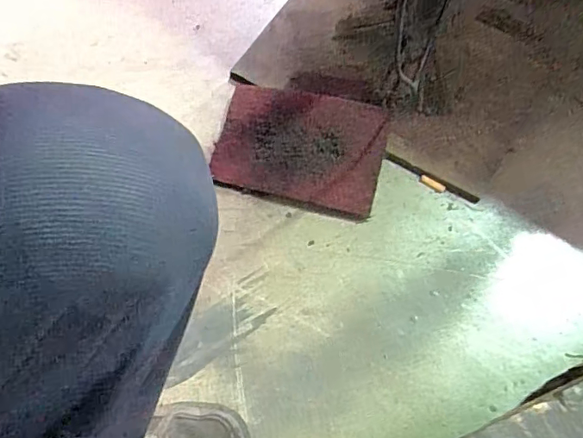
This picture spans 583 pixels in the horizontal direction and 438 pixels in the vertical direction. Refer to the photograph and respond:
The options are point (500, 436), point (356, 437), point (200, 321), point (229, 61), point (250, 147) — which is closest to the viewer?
point (500, 436)

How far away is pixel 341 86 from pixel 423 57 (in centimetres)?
11.8

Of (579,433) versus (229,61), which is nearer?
(579,433)

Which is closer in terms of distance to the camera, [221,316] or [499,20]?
[221,316]

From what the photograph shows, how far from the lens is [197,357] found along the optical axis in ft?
2.008

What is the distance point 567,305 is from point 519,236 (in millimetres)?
100

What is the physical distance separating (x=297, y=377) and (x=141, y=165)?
41.8cm

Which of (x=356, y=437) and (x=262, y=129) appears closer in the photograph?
(x=356, y=437)

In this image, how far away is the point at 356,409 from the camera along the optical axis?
23.13 inches

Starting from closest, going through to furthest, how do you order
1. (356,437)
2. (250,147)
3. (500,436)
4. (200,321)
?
(500,436), (356,437), (200,321), (250,147)

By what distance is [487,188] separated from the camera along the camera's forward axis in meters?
0.690

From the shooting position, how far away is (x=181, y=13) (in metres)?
0.844

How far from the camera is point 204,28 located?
0.822 m

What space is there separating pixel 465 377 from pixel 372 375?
10.4cm

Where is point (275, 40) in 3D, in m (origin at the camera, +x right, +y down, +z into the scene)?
(-0.024, -0.270, 0.784)

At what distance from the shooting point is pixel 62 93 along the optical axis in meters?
0.222

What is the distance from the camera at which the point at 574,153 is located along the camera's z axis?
2.345 feet

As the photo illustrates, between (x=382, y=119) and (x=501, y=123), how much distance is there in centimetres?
17.1

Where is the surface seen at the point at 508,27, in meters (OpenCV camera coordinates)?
(0.324, -0.286, 0.775)

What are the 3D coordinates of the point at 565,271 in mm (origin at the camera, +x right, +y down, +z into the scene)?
(339, 65, 643)

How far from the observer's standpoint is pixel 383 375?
60.2cm

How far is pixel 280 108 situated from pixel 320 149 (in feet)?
0.267

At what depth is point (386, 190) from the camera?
68.5 cm
